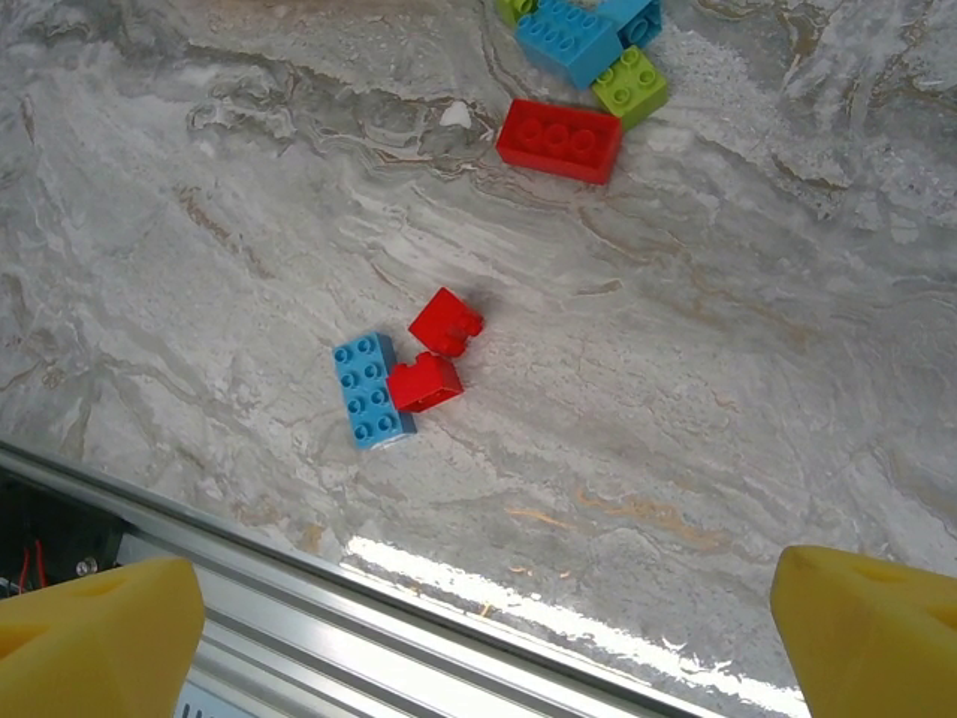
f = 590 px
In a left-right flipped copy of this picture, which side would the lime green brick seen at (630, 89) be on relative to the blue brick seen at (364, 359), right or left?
Left.
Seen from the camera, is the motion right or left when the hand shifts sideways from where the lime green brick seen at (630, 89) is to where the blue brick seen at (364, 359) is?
Left.
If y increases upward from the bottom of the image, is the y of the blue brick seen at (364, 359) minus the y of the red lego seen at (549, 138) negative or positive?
Negative.
